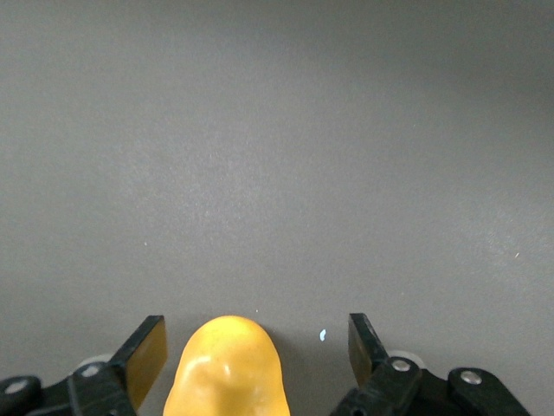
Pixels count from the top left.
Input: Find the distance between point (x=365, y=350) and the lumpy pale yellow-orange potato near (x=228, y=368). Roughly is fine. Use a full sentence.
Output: Point (x=365, y=350) and the lumpy pale yellow-orange potato near (x=228, y=368) sit about 74 mm from each other.
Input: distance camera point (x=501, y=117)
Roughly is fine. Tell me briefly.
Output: The depth of point (x=501, y=117) is 243 mm.
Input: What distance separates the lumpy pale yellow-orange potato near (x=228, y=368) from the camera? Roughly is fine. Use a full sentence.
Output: The lumpy pale yellow-orange potato near (x=228, y=368) has a depth from the camera of 163 mm.
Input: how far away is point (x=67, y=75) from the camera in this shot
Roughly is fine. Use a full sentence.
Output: From where the picture was taken, point (x=67, y=75) is about 233 mm away.
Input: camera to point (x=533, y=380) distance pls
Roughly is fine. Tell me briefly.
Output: The distance from the camera to point (x=533, y=380) is 212 mm.
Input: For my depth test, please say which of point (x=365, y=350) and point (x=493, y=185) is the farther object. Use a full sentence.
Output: Given point (x=365, y=350) and point (x=493, y=185), the farther one from the lens is point (x=493, y=185).
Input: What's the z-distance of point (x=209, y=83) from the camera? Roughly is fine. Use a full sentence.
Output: Seen from the camera, point (x=209, y=83) lies at a depth of 237 mm.
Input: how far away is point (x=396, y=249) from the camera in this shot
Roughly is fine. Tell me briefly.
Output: The distance between the lens and point (x=396, y=249) is 223 mm.
